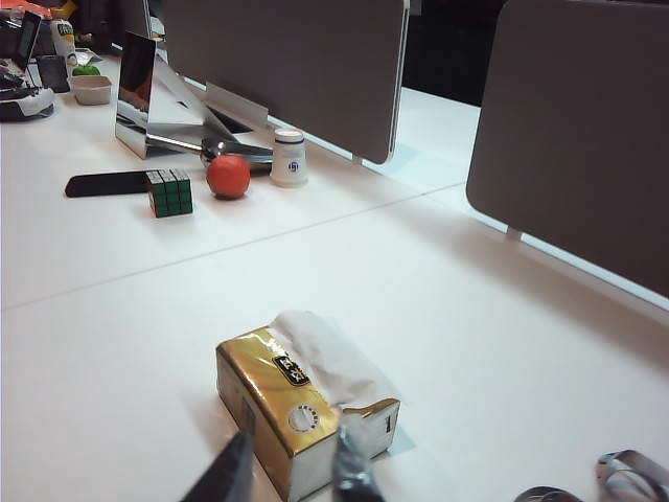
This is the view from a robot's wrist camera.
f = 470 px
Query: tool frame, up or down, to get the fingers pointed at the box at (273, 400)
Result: Down
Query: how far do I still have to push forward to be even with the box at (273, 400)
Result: About 7.2 in
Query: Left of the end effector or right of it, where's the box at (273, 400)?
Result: Left
